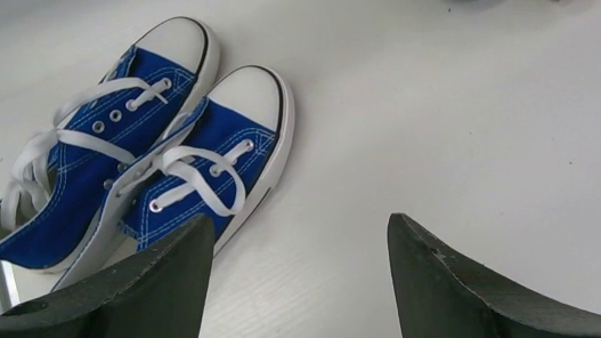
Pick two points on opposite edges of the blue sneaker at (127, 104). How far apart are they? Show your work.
True size ≈ 23.9 cm
Edges: (19, 264), (187, 18)
Size in the image = √((187 - 19)² + (264 - 18)²) = 298 px
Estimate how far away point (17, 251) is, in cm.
30.8
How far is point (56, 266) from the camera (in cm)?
34.2
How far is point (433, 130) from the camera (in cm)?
38.2
